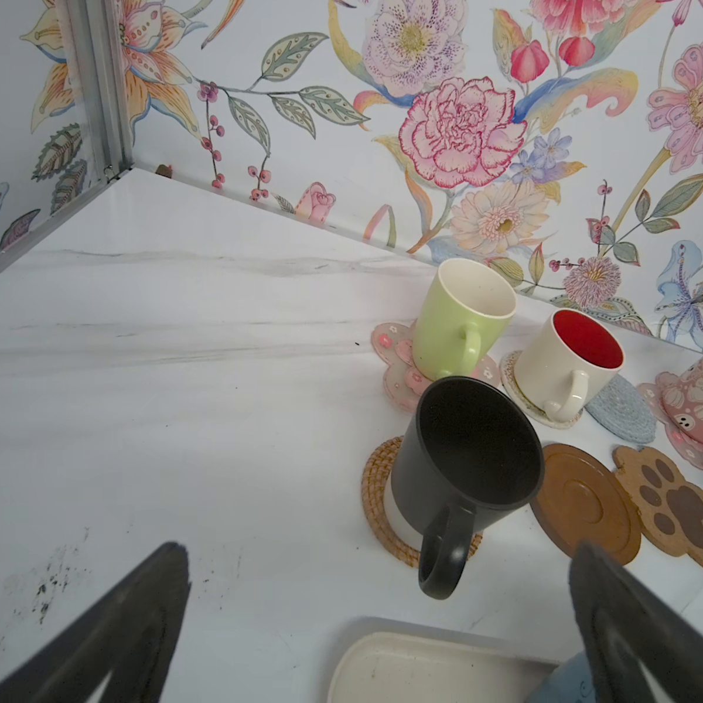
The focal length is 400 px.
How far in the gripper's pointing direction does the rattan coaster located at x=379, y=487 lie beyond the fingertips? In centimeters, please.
~17.7 cm
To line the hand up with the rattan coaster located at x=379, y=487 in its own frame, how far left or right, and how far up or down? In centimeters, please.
right 0.3 cm, down 15.5 cm
